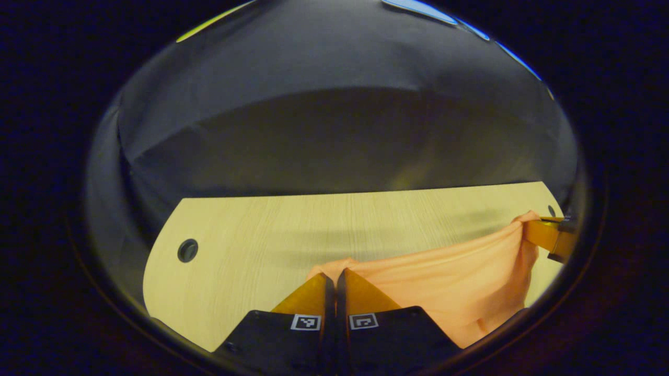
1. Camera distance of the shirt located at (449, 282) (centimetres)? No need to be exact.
around 14 centimetres
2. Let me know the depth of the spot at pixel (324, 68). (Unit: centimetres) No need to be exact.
around 17 centimetres
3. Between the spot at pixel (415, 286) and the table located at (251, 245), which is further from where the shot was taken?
the table located at (251, 245)
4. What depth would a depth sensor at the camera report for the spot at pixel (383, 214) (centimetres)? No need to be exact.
around 27 centimetres
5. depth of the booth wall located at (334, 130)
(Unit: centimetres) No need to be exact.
around 23 centimetres
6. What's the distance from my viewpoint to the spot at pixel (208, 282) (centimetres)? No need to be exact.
around 16 centimetres
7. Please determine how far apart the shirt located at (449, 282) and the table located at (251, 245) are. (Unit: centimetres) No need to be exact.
around 29 centimetres
